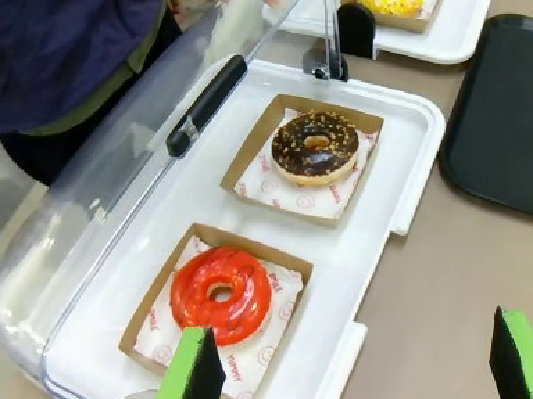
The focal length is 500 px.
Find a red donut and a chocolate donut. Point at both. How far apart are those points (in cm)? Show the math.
Red donut: pixel (225, 268), depth ≈ 44.3 cm
Chocolate donut: pixel (314, 150), depth ≈ 53.1 cm
Gap in the image plane ≈ 13.9 cm
Depth gap = 53.1 - 44.3 = 8.8 cm
Distance = √(gap in the image plane² + depth gap²) = √(13.9² + 8.8²) = 16.5 cm
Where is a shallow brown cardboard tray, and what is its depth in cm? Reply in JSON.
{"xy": [364, 122], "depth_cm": 55.7}
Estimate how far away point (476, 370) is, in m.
0.41
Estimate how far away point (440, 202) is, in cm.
51.4
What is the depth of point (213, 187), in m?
0.54
